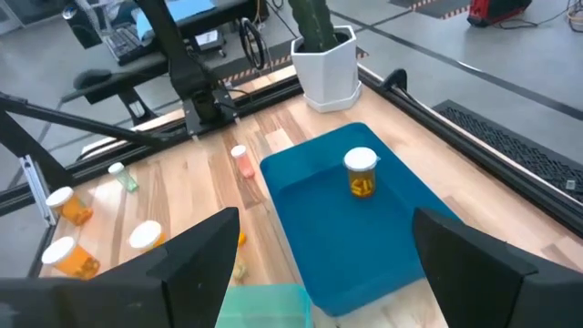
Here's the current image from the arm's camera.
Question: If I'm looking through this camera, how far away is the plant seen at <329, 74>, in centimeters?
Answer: 60.8 cm

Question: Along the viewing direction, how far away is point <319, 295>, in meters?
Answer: 0.368 m

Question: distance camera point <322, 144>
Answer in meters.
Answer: 0.499 m

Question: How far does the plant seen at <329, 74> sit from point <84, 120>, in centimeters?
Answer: 52.7 cm

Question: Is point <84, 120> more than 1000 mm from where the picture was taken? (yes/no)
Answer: no

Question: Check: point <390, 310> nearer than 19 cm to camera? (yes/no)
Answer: no

